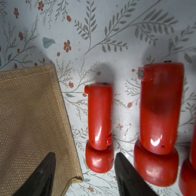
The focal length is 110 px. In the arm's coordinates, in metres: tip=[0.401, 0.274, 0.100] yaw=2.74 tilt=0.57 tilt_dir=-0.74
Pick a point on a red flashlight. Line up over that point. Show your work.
Red flashlight: at (99, 118)
Going straight down, the gripper lands at: (113, 123)
Offset right in the picture ≈ -0.014 m
Offset up in the picture ≈ 0.008 m
Picture right, in the arm's axes = (cos(yaw), sin(yaw)) = (cos(2.74), sin(2.74)) = (-0.920, 0.391)
Picture up, in the arm's axes = (-sin(yaw), cos(yaw)) = (-0.391, -0.920)
Move = offset right × picture right + offset up × picture up = -0.014 × (-0.920, 0.391) + 0.008 × (-0.391, -0.920) = (0.010, -0.013) m
Goal = tip + move = (0.401, 0.274) + (0.010, -0.013) = (0.411, 0.261) m
Length of the move = √(0.010² + (-0.013)²) = 0.016 m
Lined up to begin with (within 0.02 m)? 0.016 < 0.02, so yes
